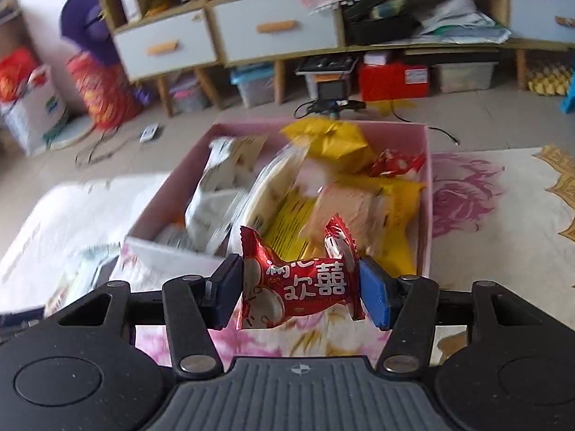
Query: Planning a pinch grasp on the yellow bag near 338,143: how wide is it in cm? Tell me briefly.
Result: My estimate is 3.6 cm.
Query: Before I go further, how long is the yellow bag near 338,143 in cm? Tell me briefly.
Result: About 7.7 cm, I think.
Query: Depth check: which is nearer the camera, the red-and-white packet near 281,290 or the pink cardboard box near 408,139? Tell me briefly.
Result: Closer: the red-and-white packet
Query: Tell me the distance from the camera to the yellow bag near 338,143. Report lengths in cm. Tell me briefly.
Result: 28.3 cm, roughly.
